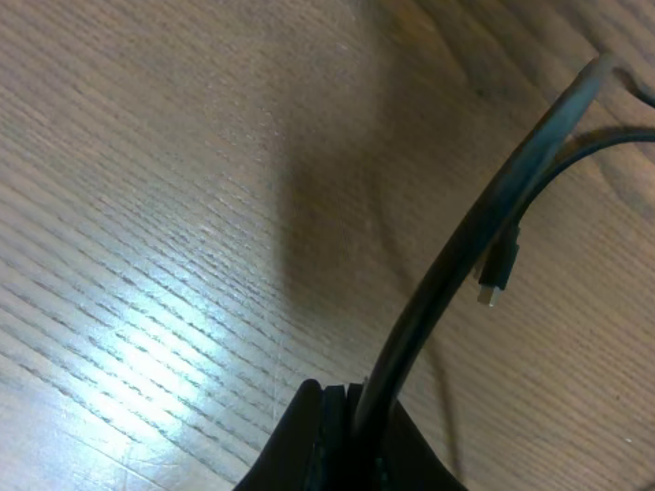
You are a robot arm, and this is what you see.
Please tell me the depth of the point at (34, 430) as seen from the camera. 16.3 centimeters
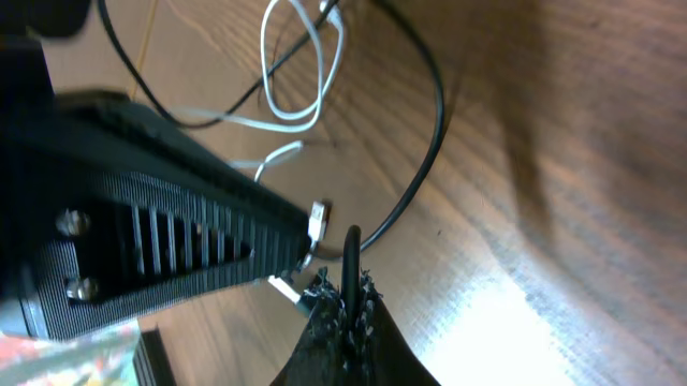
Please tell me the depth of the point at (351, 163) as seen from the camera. 24.1 centimeters
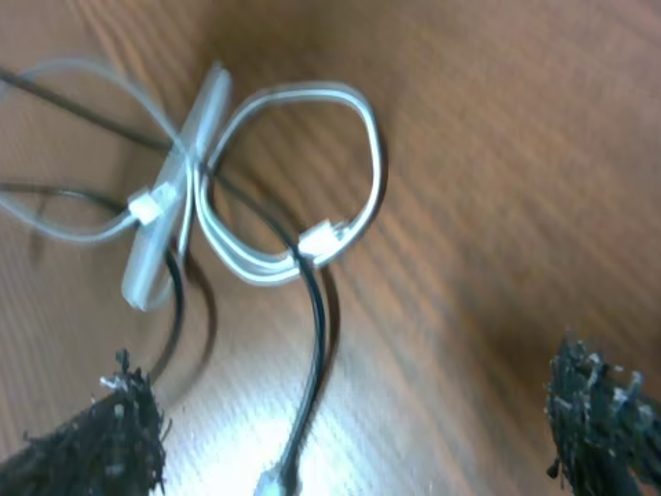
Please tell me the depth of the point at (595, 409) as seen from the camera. 8.2 centimeters
